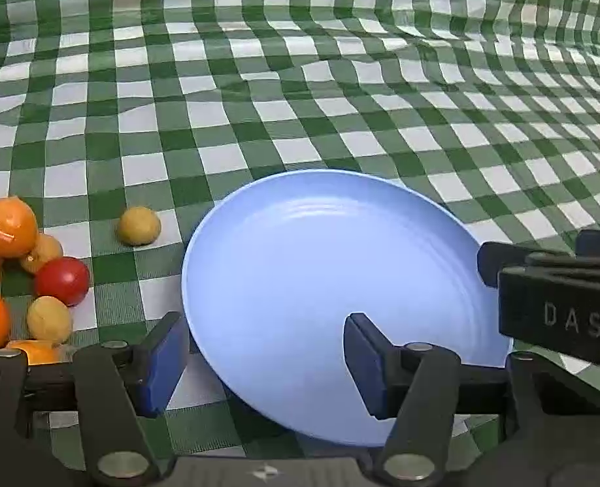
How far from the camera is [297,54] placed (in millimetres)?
503

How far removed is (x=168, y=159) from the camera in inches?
14.44

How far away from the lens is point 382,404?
97 mm

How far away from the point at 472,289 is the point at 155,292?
20.7 cm

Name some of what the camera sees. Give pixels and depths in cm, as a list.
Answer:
- checked cloth (283,32): 52.8 cm
- red round fruit (62,281): 25.7 cm
- empty light-blue plate (316,267): 31.8 cm

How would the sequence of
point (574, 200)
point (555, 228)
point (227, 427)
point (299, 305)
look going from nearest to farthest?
point (227, 427) → point (299, 305) → point (555, 228) → point (574, 200)

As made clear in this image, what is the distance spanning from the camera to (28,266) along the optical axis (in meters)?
0.27

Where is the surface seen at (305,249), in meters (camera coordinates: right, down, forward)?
(0.004, 0.004, 0.325)

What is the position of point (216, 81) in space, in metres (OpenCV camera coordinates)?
(-0.082, -0.158, 0.454)

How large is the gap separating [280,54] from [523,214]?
0.30 metres

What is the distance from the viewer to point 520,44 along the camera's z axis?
2.251ft

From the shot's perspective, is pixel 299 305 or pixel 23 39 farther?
pixel 23 39

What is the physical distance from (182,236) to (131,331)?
8.4cm

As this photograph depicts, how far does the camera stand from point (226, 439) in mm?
230

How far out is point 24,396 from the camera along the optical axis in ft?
0.24

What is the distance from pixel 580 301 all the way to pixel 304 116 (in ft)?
1.19

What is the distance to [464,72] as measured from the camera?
1.851 feet

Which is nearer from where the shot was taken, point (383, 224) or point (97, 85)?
point (383, 224)
